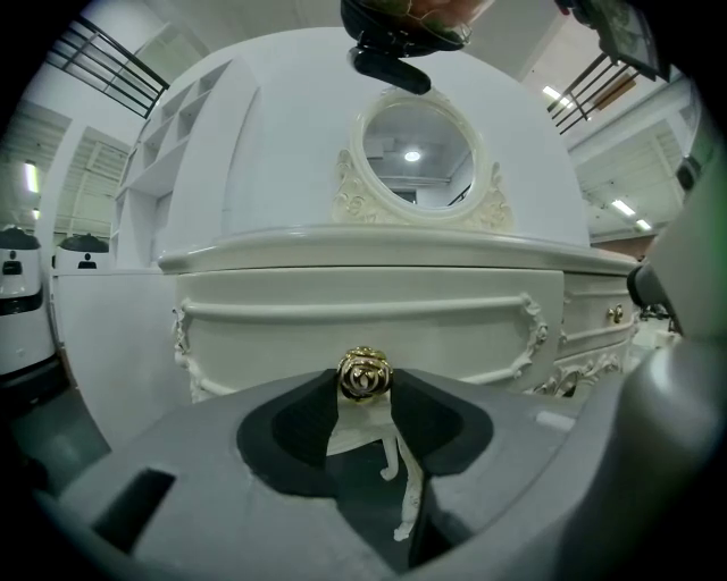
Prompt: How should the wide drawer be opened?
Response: Grip its knob firmly and pull it straight out slowly, keeping clear of the carved trim.

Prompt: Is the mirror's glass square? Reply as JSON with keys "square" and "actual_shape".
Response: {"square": false, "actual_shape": "round"}

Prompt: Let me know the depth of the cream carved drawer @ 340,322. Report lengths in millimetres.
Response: The camera's distance to the cream carved drawer @ 340,322 comes out to 113 mm.

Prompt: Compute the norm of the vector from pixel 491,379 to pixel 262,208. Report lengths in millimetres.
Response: The distance separating pixel 491,379 and pixel 262,208 is roughly 786 mm.

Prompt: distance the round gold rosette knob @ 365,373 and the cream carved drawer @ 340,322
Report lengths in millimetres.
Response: Measured point to point, the round gold rosette knob @ 365,373 and the cream carved drawer @ 340,322 are 37 mm apart.

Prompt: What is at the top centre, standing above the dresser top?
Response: It is a round mirror in an ornate cream frame.

